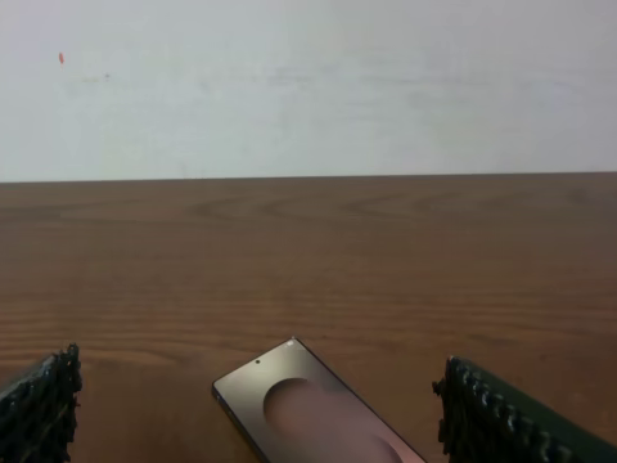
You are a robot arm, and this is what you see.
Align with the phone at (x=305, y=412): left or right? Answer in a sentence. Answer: The lateral correction needed for the phone at (x=305, y=412) is to the right.
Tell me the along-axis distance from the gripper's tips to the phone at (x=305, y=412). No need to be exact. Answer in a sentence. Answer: In the pointing direction, the distance still to close between the jaws and the phone at (x=305, y=412) is 12 centimeters.
